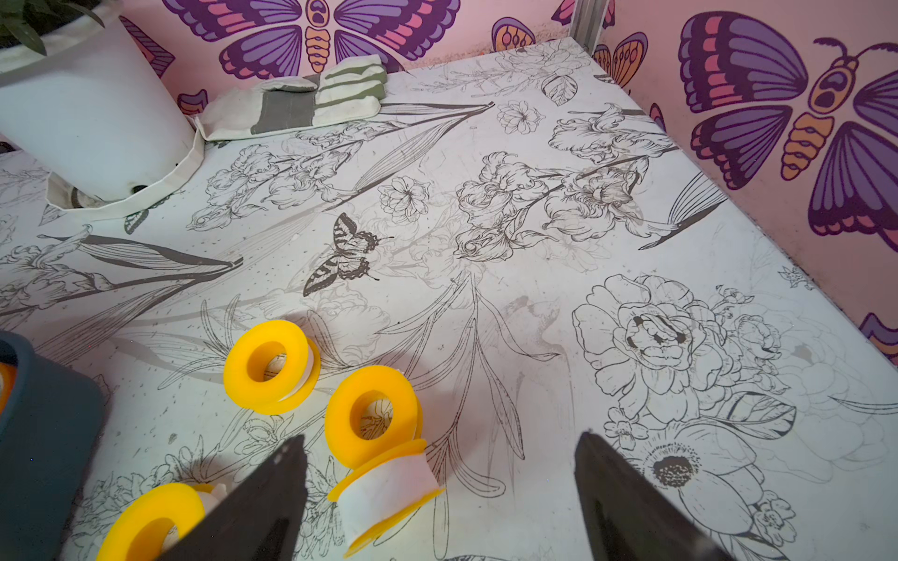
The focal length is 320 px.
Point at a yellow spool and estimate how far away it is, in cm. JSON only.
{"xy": [375, 382], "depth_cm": 20.7}
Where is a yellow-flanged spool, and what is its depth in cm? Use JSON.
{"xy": [276, 396], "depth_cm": 20.7}
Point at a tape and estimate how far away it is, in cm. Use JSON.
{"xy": [173, 505], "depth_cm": 18.0}
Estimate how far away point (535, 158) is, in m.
0.342
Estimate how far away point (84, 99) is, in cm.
28.2
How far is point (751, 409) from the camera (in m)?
0.204
